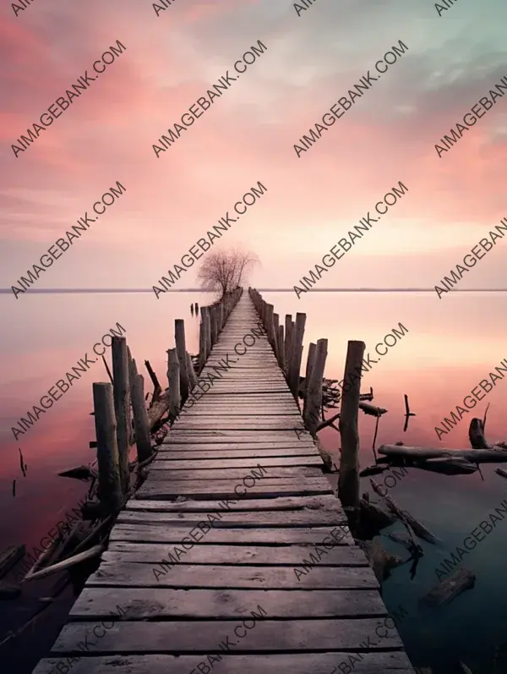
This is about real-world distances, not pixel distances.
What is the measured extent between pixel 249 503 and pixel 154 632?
1697mm

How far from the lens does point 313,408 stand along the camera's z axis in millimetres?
7539

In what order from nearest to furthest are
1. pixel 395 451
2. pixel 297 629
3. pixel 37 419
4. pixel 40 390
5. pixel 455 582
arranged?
1. pixel 297 629
2. pixel 455 582
3. pixel 395 451
4. pixel 37 419
5. pixel 40 390

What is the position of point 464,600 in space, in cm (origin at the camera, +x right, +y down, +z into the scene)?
(251, 313, 498)

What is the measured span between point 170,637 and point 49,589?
3380 millimetres

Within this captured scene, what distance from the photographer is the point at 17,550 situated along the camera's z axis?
5.38 metres

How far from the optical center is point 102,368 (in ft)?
69.3

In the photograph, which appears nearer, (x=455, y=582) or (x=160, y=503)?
(x=160, y=503)

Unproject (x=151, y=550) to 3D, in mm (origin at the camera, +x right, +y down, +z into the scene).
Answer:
(-809, 1698, 3316)

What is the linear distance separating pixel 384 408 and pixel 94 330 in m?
32.6

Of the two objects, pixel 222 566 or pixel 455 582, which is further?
pixel 455 582

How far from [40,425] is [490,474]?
11.7 metres

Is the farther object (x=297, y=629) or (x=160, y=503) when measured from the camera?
(x=160, y=503)

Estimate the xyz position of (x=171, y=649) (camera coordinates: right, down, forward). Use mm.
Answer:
(-478, 1814, 2424)

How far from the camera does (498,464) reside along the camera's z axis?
29.0ft

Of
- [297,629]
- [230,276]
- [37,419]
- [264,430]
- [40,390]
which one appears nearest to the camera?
[297,629]

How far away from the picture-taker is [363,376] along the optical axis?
756 inches

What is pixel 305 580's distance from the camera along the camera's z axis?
3006mm

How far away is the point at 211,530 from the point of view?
3672mm

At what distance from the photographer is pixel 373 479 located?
26.5 feet

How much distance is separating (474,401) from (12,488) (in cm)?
1448

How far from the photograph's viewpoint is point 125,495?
5484 mm

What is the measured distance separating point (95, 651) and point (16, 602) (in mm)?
3216
